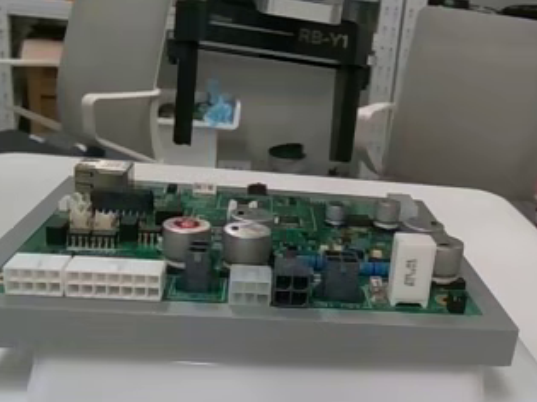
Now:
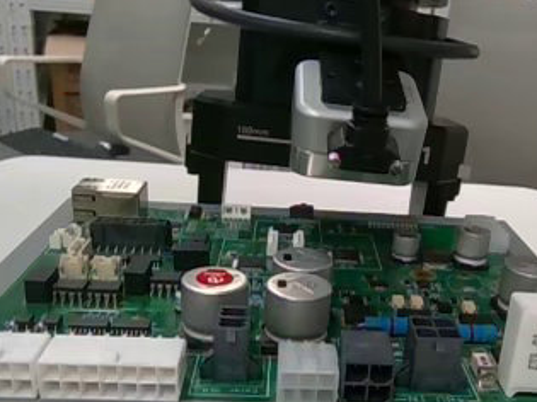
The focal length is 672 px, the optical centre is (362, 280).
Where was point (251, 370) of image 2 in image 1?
[211, 284]
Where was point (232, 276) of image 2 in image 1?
[199, 223]
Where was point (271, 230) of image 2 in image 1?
[232, 201]
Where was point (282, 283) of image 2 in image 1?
[235, 228]
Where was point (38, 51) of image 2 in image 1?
[14, 55]
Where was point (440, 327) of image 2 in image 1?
[345, 256]
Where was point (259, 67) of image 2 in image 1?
moved
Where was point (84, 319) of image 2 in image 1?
[91, 253]
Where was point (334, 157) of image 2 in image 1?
moved
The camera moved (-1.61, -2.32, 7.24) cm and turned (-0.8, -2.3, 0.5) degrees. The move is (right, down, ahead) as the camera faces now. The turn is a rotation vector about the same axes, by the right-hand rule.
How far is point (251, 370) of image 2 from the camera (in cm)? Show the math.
Match in image 1: (211, 284)
Lens distortion: small
Corrected for the turn = (211, 284) rotated by (0.8, 2.3, -0.5) degrees = (239, 276)
Disparity in y = 276 − 370 = -94 px
Pixels from centre = 276 − 280 = -4 px
Depth = (focal length × move down − pixels from centre × move ahead) / disparity = (672 × (-2.32) − (-4) × 7.24) / (-94) = (-1559.04 − (-28.96)) / (-94) = -1530.08 / (-94) = 16.3 cm
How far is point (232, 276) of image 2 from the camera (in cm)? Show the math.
Match in image 1: (199, 223)
Lens distortion: small
Corrected for the turn = (199, 223) rotated by (0.8, 2.3, -0.5) degrees = (227, 215)
Disparity in y = 215 − 276 = -61 px
Pixels from centre = 215 − 280 = -65 px
Depth = (focal length × move down − pixels from centre × move ahead) / disparity = (672 × (-2.32) − (-65) × 7.24) / (-61) = (-1559.04 − (-470.6)) / (-61) = -1088.44 / (-61) = 17.8 cm
